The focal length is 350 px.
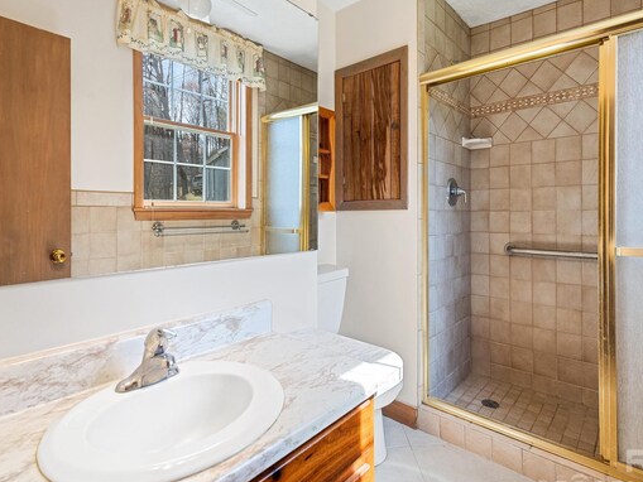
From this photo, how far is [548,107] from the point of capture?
2.03 meters

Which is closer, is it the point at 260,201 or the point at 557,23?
the point at 260,201

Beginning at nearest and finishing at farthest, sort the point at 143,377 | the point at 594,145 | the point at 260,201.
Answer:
1. the point at 143,377
2. the point at 260,201
3. the point at 594,145

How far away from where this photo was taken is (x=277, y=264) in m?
1.27

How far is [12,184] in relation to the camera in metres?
0.75

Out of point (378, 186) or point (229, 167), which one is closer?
point (229, 167)

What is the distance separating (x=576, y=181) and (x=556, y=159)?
175mm

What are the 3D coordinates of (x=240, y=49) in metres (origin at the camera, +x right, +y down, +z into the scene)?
(-0.25, -0.61, 1.11)

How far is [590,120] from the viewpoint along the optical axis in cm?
188

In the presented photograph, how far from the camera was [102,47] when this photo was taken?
0.85 m

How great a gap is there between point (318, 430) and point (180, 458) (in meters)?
0.25

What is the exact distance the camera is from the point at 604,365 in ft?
4.24

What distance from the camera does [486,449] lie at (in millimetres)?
1642

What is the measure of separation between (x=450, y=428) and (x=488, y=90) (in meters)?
2.09

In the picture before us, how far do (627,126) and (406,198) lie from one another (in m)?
0.96

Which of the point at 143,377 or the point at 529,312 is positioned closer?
the point at 143,377

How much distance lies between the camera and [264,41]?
1.18 metres

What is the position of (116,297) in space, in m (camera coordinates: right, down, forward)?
(-0.49, 0.13, 0.91)

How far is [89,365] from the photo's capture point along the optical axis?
858 mm

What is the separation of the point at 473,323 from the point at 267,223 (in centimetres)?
186

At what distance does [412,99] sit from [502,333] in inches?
64.7

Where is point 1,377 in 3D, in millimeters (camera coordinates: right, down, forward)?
(-611, 261, 759)

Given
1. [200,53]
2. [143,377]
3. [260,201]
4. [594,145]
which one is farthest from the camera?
[594,145]
